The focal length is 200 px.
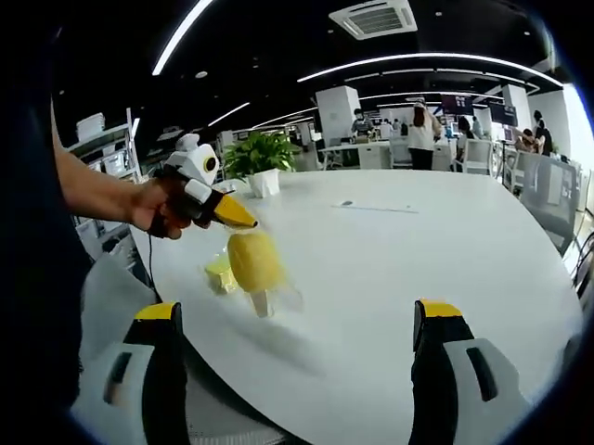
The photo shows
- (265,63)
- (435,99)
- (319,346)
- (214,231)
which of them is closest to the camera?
(319,346)

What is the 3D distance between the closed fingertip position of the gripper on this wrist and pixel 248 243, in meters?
0.113

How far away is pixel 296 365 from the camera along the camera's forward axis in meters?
0.190

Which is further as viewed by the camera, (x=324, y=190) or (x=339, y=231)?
(x=324, y=190)

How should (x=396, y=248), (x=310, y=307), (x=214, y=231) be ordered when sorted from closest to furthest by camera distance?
(x=310, y=307), (x=396, y=248), (x=214, y=231)

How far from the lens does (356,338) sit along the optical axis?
21.0cm

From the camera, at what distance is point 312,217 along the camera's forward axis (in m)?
0.604

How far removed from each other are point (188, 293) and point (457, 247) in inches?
22.85

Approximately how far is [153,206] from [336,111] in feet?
20.423

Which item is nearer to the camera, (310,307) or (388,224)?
(310,307)

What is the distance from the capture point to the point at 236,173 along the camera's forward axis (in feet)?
3.032

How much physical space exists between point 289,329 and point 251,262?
0.122 m

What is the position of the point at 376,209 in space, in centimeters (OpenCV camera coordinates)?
(23.9, -3.0, 56.9)

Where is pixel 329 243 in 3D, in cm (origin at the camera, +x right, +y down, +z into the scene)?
(7.0, 5.7, 44.5)

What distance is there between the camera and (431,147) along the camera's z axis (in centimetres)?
203.8

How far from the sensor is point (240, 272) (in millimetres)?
210

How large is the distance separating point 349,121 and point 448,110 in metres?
3.568

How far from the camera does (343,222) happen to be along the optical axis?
52.5 cm

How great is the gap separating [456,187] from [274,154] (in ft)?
2.658

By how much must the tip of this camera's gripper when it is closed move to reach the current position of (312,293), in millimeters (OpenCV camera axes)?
(12, 70, 182)

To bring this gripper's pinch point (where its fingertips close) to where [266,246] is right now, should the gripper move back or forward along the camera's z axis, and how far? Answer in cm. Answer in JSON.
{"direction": "forward", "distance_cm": 9.1}

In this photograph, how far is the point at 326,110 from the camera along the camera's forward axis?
5479mm

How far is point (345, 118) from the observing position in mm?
5265

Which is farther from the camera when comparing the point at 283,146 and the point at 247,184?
the point at 247,184

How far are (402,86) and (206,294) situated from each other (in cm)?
734.6

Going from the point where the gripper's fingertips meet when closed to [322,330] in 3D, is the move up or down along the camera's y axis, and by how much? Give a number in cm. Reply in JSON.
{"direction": "down", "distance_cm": 9.8}

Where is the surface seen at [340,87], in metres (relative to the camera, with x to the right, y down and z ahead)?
(1.273, -4.025, 4.926)
